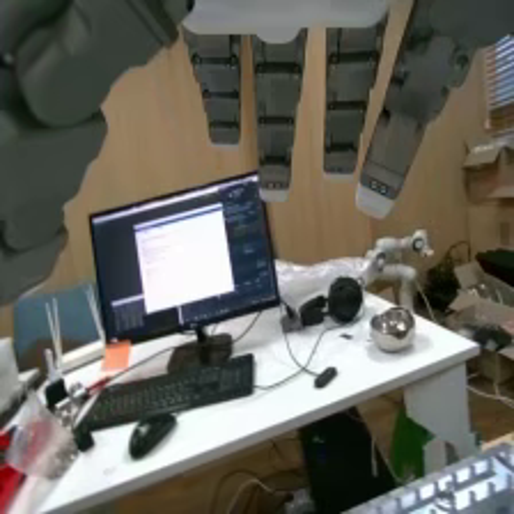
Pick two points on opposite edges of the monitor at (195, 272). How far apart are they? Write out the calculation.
Physical span ≈ 53.9 cm
Opposite edges: (100, 290), (272, 259)
Span in pixels = √((272 − 100)² + (290 − 259)²) = 175 px
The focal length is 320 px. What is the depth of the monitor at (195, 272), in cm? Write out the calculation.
Depth = focal length × physical span / span in pixels = 320 × 53.9 / 175 = 98.6 cm
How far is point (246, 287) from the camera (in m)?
0.984
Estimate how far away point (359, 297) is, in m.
0.991
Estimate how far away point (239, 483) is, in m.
1.632
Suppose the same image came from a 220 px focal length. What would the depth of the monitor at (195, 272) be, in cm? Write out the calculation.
Depth = focal length × physical span / span in pixels = 220 × 53.9 / 175 = 67.8 cm
